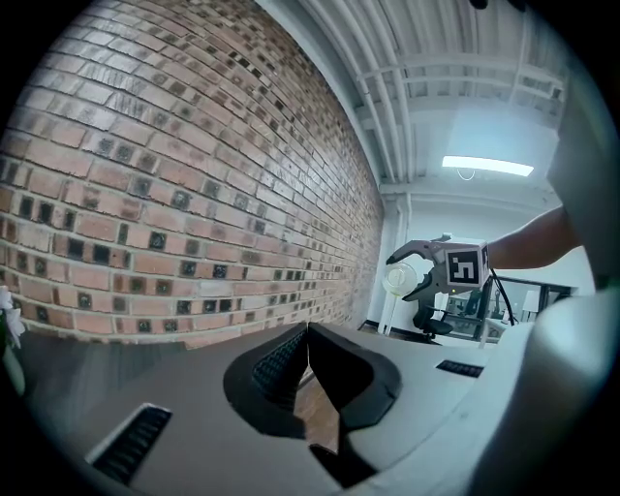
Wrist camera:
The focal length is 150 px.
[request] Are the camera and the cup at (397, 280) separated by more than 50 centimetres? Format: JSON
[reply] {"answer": false}
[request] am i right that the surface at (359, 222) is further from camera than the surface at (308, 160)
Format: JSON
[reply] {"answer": true}
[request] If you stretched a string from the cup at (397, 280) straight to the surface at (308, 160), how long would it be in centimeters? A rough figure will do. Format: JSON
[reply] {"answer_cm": 70}
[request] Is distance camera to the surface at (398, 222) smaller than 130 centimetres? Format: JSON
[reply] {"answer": false}
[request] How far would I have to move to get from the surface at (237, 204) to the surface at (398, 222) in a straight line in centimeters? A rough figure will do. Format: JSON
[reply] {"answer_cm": 278}
